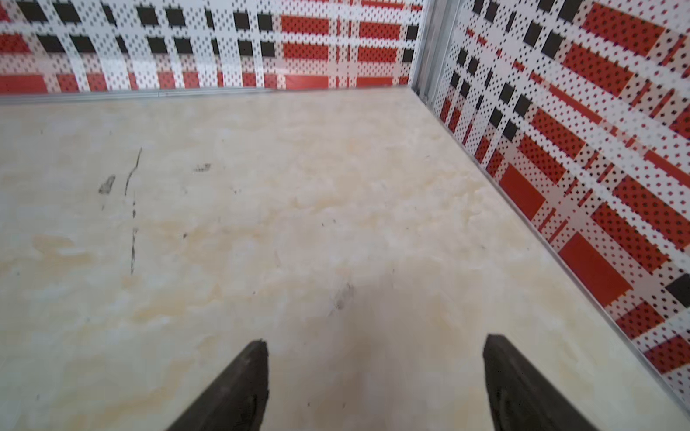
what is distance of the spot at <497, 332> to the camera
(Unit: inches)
~8.5 inches
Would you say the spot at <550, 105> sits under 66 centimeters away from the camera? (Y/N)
Y
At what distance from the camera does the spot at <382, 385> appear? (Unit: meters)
~0.192 meters
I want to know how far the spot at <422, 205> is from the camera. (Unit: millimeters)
~294 millimeters
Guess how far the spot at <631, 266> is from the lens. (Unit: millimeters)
~252 millimeters
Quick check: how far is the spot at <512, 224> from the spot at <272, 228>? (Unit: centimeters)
~23.4 centimeters
